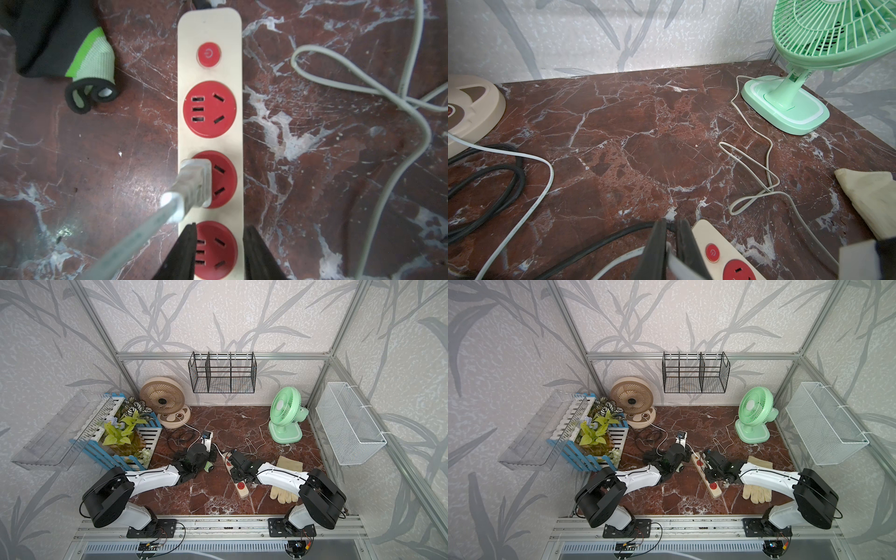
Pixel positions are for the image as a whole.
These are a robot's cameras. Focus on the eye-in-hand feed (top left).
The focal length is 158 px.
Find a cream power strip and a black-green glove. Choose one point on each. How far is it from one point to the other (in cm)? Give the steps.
Cream power strip: at (209, 29), depth ~ 11.0 cm
Black-green glove: at (72, 48), depth ~ 13.9 cm
Offset across the image ~ 12.2 cm
Depth offset = 13.9 - 11.0 = 2.9 cm
Total distance = sqrt(offset across the image**2 + depth offset**2) = sqrt(12.2**2 + 2.9**2) = 12.5 cm
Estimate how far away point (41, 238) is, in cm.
15.4
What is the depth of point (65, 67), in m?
0.142
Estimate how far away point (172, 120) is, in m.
0.142
